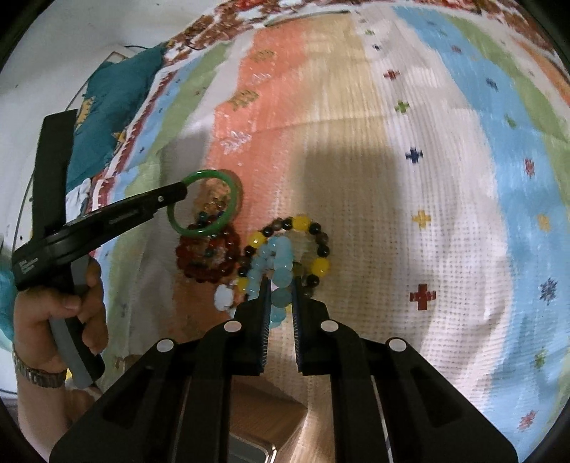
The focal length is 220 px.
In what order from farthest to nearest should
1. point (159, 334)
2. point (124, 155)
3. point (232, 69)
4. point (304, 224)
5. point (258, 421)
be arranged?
point (124, 155), point (232, 69), point (159, 334), point (304, 224), point (258, 421)

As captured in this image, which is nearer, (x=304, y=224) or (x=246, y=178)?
(x=304, y=224)

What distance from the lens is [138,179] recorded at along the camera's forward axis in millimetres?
303

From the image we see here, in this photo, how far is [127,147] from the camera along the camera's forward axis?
41.5 centimetres

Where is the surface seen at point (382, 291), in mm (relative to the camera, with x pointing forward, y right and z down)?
(141, 70, 41)

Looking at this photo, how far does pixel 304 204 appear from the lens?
183mm

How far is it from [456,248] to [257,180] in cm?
18.6

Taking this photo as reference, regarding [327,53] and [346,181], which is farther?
[327,53]

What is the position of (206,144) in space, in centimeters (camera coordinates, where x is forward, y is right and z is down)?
(26.3, -10.4, -11.9)

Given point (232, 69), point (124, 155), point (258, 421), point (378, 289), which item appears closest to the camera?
point (258, 421)

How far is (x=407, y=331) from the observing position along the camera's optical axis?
0.402ft

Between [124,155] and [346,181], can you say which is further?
[124,155]

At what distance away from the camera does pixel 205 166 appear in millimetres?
251

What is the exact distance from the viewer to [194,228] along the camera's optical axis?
0.698 feet

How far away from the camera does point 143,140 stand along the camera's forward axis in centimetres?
37.6

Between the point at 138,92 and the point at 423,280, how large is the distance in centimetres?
81.6

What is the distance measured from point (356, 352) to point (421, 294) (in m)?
0.099

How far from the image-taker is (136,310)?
0.723ft

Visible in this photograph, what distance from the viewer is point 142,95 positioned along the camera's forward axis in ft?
1.576

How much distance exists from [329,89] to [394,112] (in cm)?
8.1

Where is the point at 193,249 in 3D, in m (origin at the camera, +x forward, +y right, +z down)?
(0.211, -0.092, 0.016)

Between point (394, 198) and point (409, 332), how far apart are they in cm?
10.1

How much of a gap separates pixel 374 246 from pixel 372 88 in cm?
17.5
